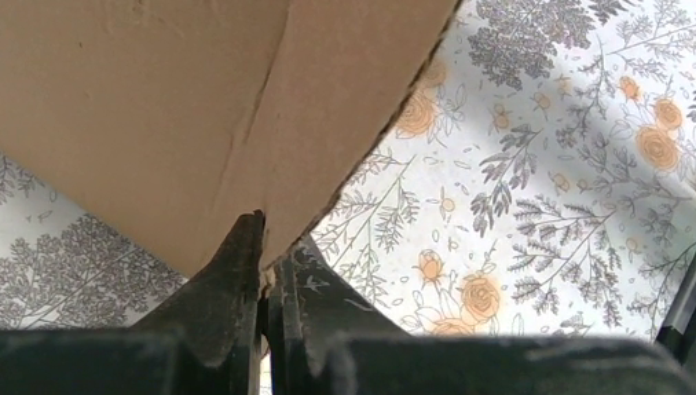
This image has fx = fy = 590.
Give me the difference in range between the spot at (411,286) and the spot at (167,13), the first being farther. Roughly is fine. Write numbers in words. ten inches
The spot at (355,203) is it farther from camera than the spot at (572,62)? no
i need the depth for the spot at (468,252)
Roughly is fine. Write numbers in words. sixteen inches
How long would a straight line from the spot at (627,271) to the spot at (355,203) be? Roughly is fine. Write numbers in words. eight inches
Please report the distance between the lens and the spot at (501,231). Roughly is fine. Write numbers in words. seventeen inches
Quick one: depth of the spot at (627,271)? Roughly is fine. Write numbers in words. eighteen inches
